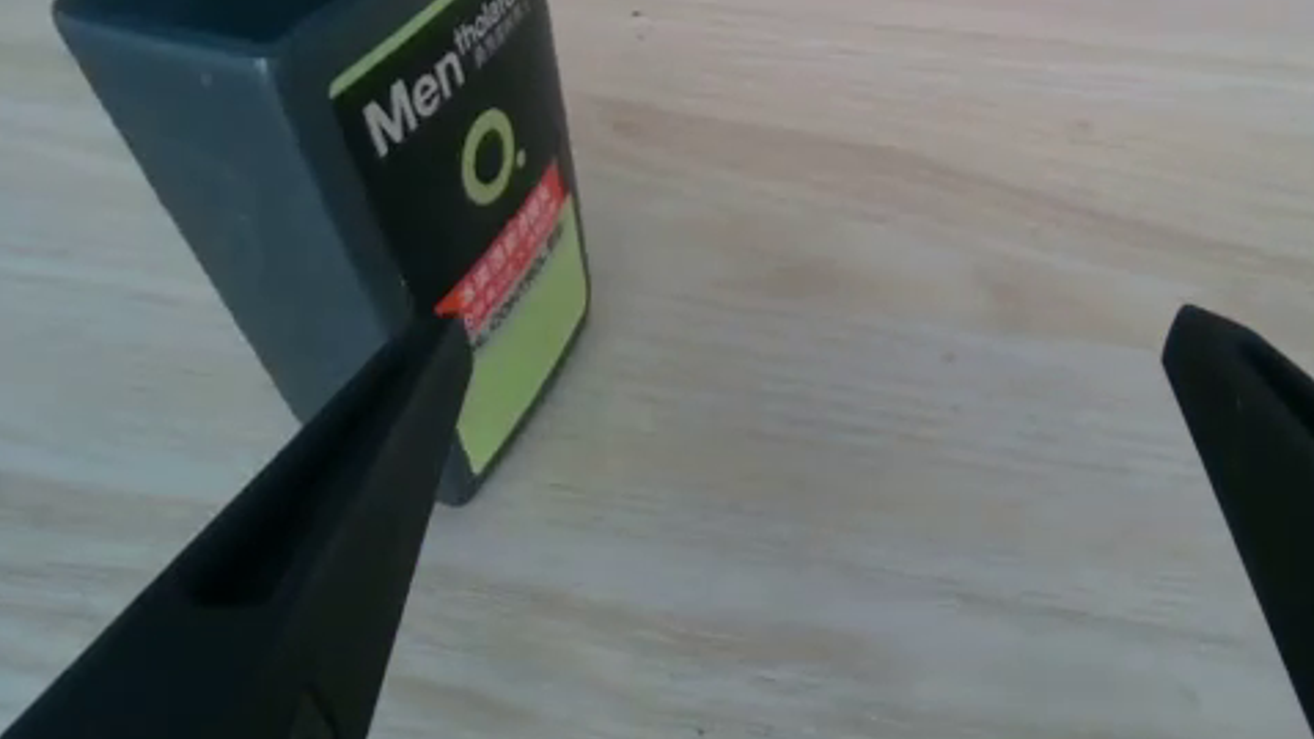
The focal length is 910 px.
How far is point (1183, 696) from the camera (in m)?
0.163
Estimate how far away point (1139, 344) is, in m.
0.212
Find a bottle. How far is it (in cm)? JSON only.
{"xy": [312, 34], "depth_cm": 10.3}
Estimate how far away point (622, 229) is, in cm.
23.0
